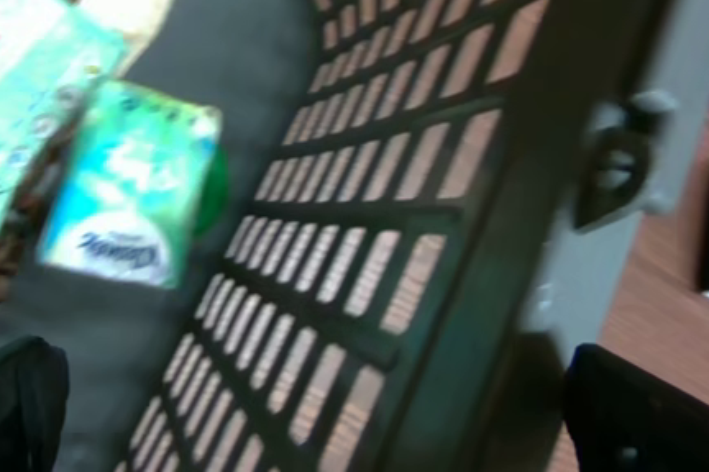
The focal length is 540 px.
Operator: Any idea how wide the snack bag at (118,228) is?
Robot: 5.0 centimetres
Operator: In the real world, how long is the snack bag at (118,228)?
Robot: 7.4 centimetres
